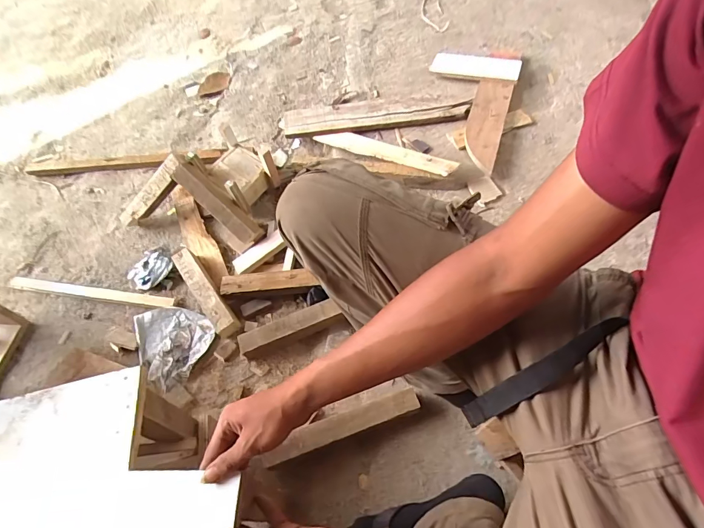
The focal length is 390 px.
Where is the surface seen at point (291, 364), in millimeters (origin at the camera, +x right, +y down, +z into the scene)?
(-124, 205, 791)

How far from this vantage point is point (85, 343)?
854 mm

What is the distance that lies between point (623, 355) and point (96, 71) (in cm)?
183.6

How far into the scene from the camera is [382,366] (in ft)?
1.278

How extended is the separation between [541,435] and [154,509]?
1.325 feet

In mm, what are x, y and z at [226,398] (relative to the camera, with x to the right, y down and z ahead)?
(-246, 264, 758)

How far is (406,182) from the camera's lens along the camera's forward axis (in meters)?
0.970

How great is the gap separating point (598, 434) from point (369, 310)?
253mm

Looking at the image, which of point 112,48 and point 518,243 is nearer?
point 518,243

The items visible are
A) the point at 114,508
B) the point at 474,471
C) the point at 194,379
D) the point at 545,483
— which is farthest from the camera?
the point at 194,379

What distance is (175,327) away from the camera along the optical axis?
2.797 feet

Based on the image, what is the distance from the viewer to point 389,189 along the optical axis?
43.3cm

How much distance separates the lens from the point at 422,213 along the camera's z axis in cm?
41.8

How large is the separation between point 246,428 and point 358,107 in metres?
0.999

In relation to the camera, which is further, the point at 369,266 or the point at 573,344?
the point at 369,266

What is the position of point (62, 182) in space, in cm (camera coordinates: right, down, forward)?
(-84.7, -23.9, 113.4)

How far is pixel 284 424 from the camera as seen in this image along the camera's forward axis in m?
0.405

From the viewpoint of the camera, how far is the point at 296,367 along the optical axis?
790 millimetres

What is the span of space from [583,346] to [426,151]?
79.5cm

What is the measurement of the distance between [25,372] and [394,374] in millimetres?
866

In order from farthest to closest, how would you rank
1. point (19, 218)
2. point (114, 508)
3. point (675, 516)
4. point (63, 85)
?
point (63, 85) → point (19, 218) → point (114, 508) → point (675, 516)

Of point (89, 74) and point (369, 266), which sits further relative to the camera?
point (89, 74)

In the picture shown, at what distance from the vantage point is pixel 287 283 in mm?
832
